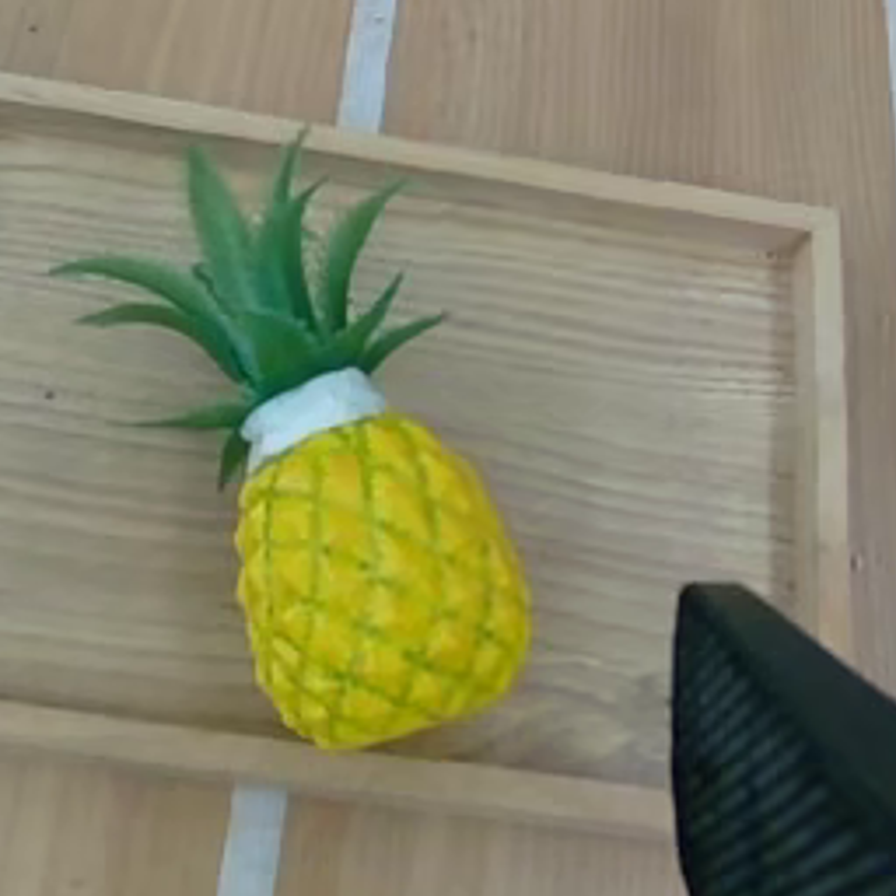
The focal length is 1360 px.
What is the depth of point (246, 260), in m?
0.30
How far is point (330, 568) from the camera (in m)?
0.27
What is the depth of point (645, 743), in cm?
31.3
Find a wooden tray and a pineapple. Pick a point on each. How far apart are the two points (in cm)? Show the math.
Wooden tray: at (631, 365), depth ≈ 35.5 cm
Pineapple: at (383, 589), depth ≈ 26.3 cm
Difference across the image ≈ 7.1 cm
Depth difference = 35.5 - 26.3 = 9.2 cm
Distance = sqrt(difference across the image^2 + depth difference^2) = sqrt(7.1^2 + 9.2^2) = 11.6 cm
